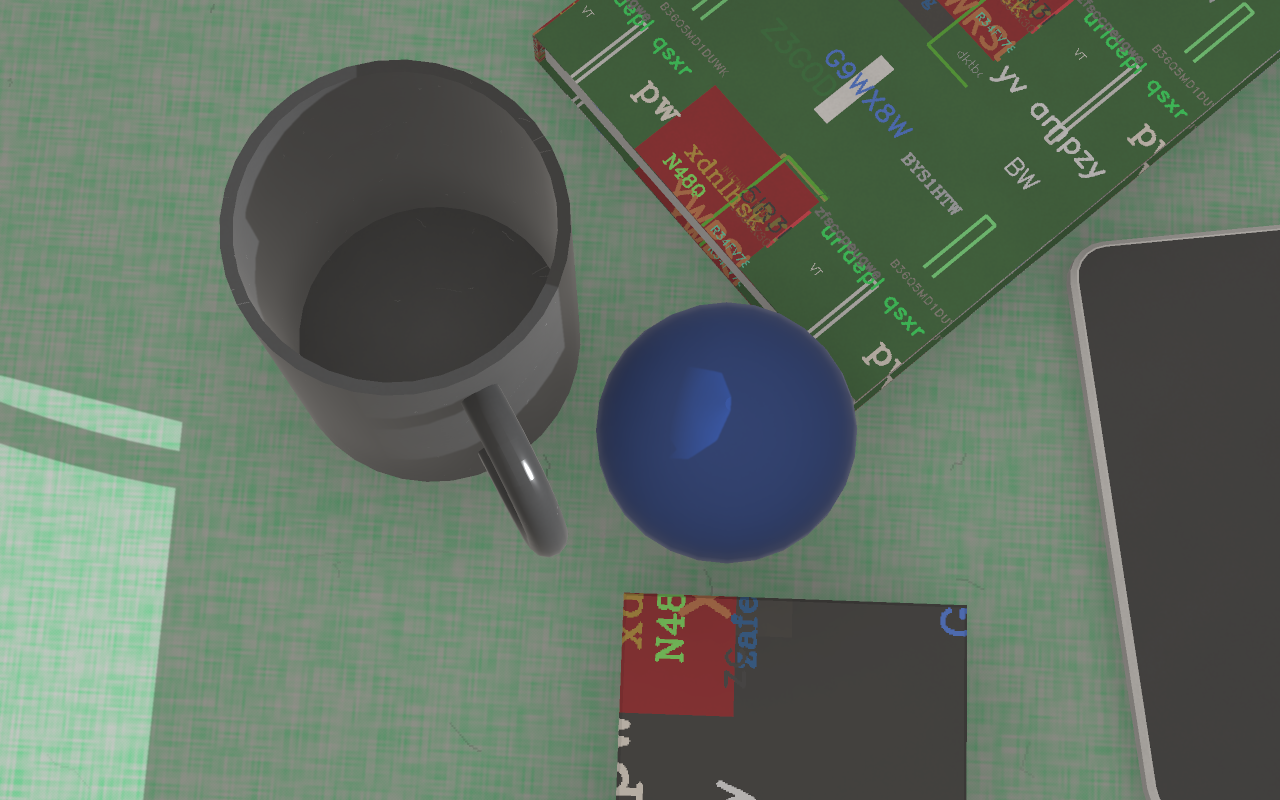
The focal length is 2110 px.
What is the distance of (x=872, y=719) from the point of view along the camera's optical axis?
0.531m

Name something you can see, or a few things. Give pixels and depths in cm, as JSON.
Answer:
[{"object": "ball", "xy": [726, 432], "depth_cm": 50.7}]

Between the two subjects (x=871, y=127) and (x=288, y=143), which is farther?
(x=871, y=127)

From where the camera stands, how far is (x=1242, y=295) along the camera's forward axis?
576 millimetres

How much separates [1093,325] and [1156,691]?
0.327 ft

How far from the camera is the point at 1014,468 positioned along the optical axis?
573 mm

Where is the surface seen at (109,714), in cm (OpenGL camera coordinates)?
(-14.0, -8.3, -55.6)

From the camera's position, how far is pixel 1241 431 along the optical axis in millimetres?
567

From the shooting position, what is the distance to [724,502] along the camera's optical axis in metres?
0.511

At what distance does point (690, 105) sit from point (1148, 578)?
177 millimetres

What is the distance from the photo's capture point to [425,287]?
57.9 cm

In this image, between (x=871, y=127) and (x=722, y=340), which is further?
(x=871, y=127)

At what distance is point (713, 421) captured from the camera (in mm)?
507

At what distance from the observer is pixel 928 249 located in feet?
1.858

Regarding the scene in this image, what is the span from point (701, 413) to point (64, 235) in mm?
197

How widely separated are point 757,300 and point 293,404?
0.130 meters

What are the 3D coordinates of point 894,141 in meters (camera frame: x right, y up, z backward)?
(0.069, 0.070, -0.573)

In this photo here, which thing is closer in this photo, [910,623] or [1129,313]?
[910,623]
